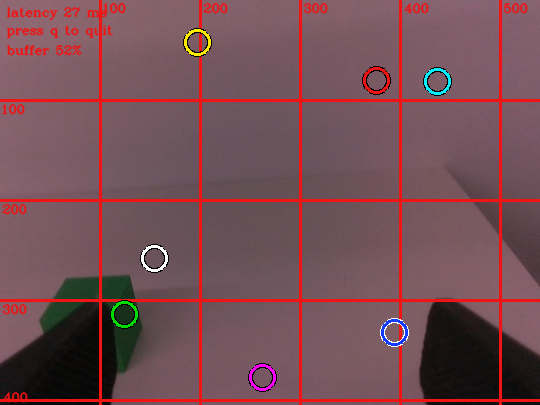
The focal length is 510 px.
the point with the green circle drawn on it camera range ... 36.8 centimeters
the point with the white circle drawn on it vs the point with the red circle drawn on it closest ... the point with the white circle drawn on it
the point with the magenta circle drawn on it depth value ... 35.7 centimeters
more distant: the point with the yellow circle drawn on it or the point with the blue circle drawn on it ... the point with the yellow circle drawn on it
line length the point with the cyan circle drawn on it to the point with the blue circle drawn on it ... 33.3 centimeters
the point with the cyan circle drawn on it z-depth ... 60.4 centimeters
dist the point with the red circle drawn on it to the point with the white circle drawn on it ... 32.5 centimeters
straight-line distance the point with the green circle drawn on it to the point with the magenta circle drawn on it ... 11.0 centimeters
